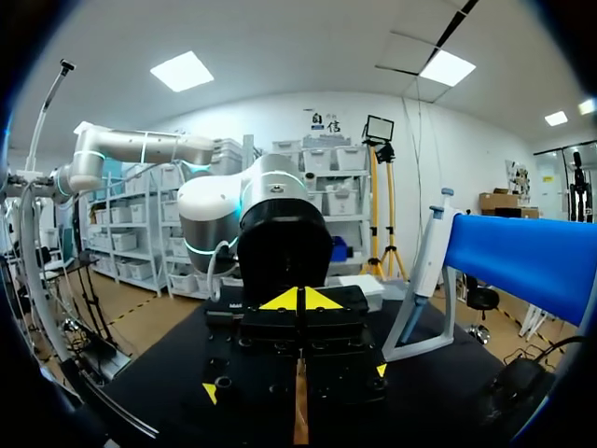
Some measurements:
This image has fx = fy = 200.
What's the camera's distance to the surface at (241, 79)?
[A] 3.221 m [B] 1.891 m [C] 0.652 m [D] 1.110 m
[B]
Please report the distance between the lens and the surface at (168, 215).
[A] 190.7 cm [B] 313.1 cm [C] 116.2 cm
[A]
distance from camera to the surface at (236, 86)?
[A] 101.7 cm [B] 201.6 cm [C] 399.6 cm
[B]
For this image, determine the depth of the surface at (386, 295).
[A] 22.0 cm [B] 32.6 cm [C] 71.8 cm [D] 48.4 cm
[D]
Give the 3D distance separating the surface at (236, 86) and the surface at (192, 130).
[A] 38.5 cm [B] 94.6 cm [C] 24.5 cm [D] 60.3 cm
[B]
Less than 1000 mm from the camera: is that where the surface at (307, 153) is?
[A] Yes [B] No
[B]
